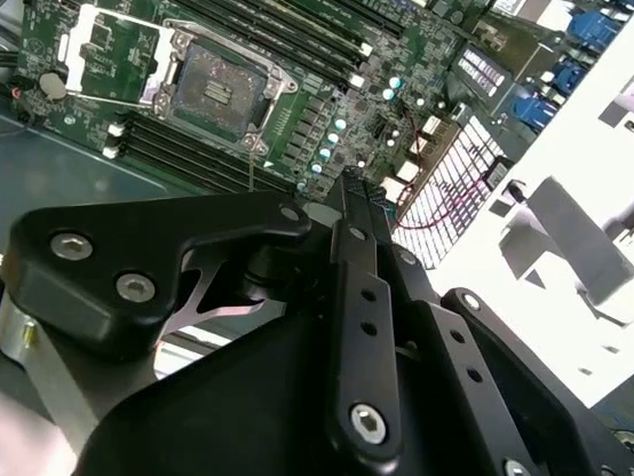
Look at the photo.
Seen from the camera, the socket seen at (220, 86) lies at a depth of 33.3 cm.
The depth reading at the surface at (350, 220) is 13.1 cm.
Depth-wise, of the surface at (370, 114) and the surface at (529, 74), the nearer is the surface at (529, 74).
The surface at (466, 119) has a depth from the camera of 30.7 cm.
